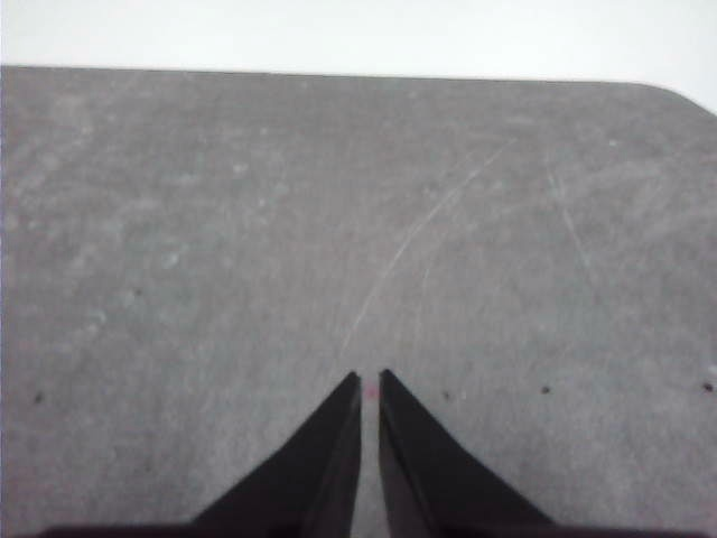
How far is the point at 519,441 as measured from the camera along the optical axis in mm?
241

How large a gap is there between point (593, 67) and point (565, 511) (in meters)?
0.661

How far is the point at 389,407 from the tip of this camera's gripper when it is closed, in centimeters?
2.3

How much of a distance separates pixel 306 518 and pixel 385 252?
295 mm

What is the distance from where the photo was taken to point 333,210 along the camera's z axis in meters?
0.402

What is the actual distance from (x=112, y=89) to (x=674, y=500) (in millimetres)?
640

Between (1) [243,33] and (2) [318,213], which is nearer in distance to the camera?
(2) [318,213]

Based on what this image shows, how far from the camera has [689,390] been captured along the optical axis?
27.3 centimetres

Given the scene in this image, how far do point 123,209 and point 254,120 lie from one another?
0.665 feet

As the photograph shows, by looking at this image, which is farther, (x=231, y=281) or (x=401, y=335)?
(x=231, y=281)

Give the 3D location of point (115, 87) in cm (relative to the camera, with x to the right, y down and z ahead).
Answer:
(-29.2, -20.8, 58.9)

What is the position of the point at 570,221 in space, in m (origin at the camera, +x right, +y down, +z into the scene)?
(0.164, -0.037, 0.410)

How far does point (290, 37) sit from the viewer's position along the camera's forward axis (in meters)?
0.648

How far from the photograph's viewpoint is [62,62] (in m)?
0.642

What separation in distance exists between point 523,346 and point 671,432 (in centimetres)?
8.1

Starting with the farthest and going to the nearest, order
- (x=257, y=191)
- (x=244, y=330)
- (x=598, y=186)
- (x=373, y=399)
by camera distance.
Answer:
(x=598, y=186), (x=257, y=191), (x=244, y=330), (x=373, y=399)

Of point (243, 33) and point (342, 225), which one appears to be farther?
point (243, 33)

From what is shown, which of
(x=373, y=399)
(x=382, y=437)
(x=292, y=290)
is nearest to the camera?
(x=382, y=437)

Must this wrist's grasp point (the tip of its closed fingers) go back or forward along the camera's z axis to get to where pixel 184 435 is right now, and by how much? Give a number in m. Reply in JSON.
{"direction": "forward", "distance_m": 0.109}

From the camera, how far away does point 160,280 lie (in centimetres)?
31.8

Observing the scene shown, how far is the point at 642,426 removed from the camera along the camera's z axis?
0.827 feet

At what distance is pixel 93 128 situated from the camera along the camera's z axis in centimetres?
49.8

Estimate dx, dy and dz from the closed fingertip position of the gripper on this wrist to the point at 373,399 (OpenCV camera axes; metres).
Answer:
(0.002, 0.037, 0.131)

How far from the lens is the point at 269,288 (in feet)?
1.044

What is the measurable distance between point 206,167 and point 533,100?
0.425 meters

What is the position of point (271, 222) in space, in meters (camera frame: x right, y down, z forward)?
(-0.072, -0.034, 0.381)

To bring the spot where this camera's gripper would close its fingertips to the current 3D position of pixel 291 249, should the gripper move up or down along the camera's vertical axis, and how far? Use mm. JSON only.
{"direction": "up", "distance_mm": 42}
